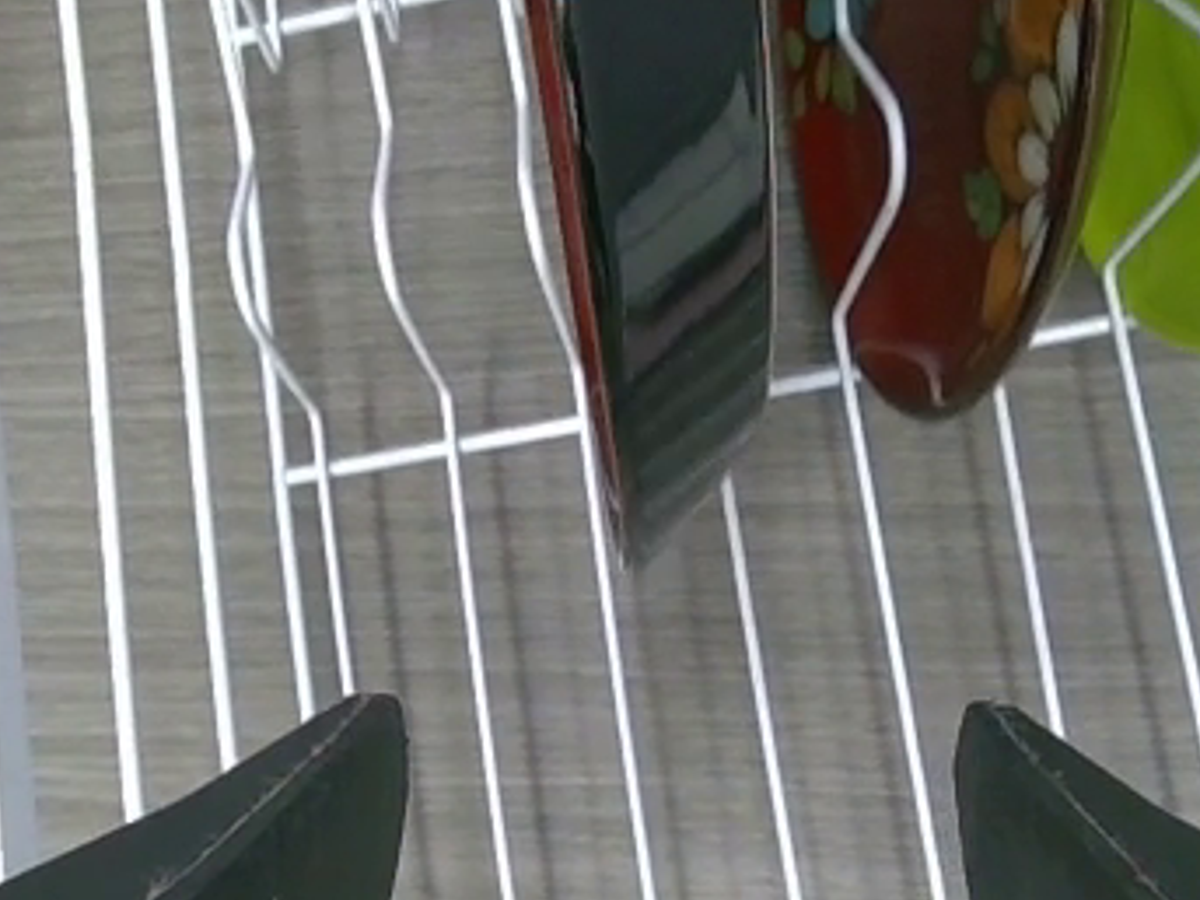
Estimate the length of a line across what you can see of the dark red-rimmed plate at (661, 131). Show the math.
Actual size ≈ 2.8 cm
Edge pixels: (551, 147), (770, 117)
Size in pixels = √((770 − 551)² + (147 − 117)²) = 221 px
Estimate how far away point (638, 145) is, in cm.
15.7
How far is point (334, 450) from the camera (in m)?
0.336
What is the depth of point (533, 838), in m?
0.318
